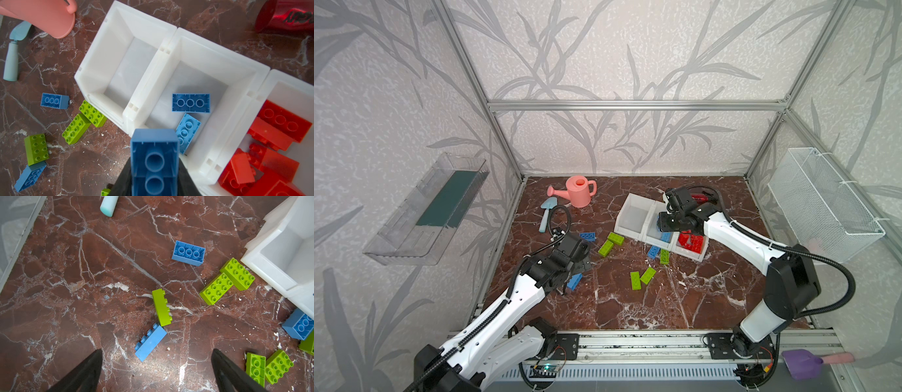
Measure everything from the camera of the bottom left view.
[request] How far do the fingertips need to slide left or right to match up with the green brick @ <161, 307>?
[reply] Right: 0.5 inches
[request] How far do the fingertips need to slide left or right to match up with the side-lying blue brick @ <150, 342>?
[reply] Left: 0.4 inches
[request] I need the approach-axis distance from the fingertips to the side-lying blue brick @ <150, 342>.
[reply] 3.1 inches
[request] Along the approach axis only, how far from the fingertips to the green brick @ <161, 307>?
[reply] 4.4 inches
